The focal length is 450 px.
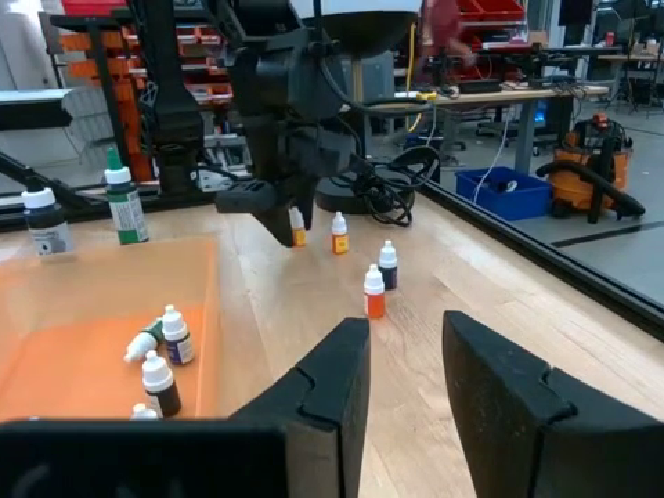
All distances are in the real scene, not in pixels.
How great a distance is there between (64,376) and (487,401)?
1.207 ft

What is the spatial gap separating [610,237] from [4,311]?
2.648m

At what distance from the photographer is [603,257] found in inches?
83.49

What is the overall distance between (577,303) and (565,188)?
2.496 m

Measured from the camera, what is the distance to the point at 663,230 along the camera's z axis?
7.724 ft

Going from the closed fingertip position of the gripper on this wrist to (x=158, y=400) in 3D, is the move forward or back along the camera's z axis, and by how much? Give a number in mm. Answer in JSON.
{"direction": "forward", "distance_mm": 192}

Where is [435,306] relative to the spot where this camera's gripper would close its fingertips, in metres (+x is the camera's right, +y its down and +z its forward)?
(0.077, 0.034, 0.297)

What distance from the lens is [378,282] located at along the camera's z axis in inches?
15.21

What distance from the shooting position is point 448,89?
2.523 metres

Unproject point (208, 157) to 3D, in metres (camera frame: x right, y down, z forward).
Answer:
(-0.196, -0.147, 0.730)

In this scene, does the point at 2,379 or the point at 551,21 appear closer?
the point at 2,379

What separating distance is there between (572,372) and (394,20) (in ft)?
1.500

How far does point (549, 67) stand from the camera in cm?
339.8

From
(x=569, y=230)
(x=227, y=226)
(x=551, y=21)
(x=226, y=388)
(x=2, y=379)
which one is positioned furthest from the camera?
(x=551, y=21)

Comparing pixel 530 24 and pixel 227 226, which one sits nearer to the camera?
pixel 227 226

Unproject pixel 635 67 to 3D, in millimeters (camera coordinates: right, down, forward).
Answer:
(3371, -2022, 4687)

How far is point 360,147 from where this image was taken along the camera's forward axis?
653 millimetres

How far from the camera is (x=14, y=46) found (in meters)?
3.970

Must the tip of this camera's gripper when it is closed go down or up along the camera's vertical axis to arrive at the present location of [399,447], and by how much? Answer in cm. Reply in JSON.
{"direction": "down", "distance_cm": 10.1}

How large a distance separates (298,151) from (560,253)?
0.957 feet

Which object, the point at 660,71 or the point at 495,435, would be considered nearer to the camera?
the point at 495,435

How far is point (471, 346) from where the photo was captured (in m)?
0.082

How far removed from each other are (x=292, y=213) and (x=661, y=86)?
19.537 ft

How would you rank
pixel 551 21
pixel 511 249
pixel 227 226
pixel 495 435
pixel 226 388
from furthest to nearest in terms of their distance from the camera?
pixel 551 21 > pixel 227 226 > pixel 511 249 > pixel 226 388 > pixel 495 435

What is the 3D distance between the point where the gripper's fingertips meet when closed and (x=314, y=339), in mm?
272

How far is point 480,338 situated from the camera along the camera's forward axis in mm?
85

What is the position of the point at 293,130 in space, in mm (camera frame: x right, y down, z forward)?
(-37, -116, 444)
